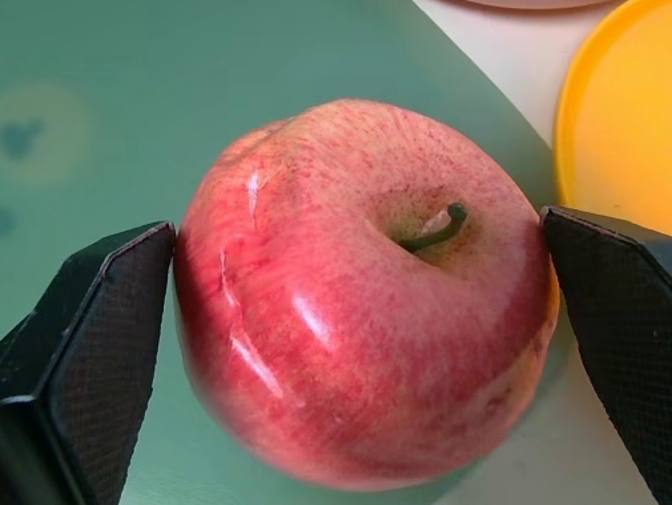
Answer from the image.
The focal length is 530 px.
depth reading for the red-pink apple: 7.8 cm.
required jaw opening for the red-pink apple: 6.6 cm.
